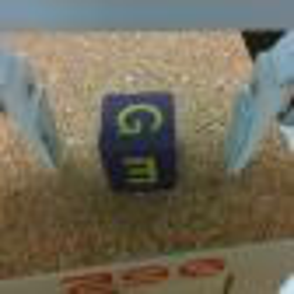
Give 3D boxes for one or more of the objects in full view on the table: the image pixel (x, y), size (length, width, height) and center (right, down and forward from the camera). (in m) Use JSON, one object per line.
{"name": "purple letter cube", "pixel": [138, 131], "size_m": [0.035, 0.033, 0.036], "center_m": [-0.003, -0.001, 0.182]}

